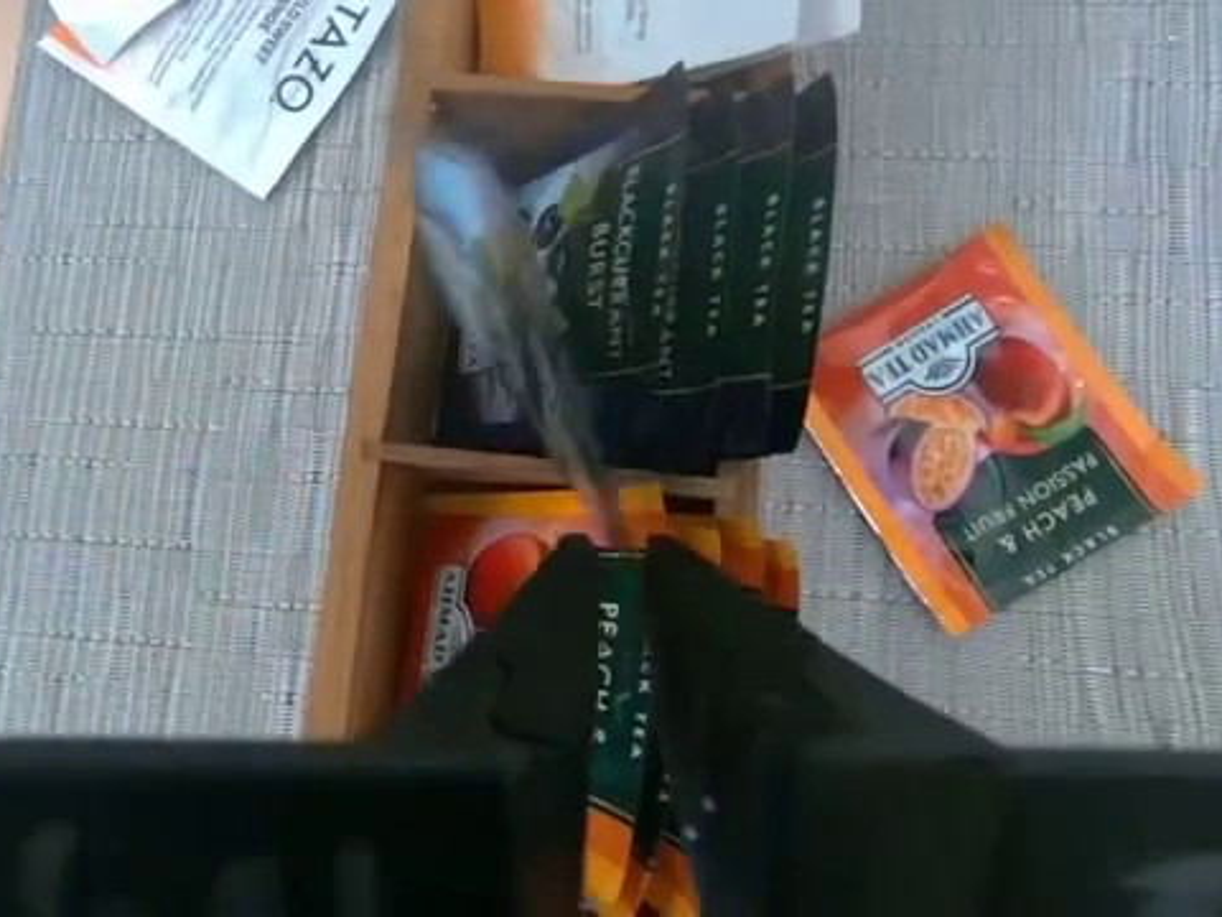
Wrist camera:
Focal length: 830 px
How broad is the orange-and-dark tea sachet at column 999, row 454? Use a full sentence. Width-wise, the orange-and-dark tea sachet at column 999, row 454 comes in at 6.6 centimeters.
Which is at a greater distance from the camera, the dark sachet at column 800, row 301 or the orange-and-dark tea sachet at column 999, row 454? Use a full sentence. Given the dark sachet at column 800, row 301 and the orange-and-dark tea sachet at column 999, row 454, the farther one from the lens is the orange-and-dark tea sachet.
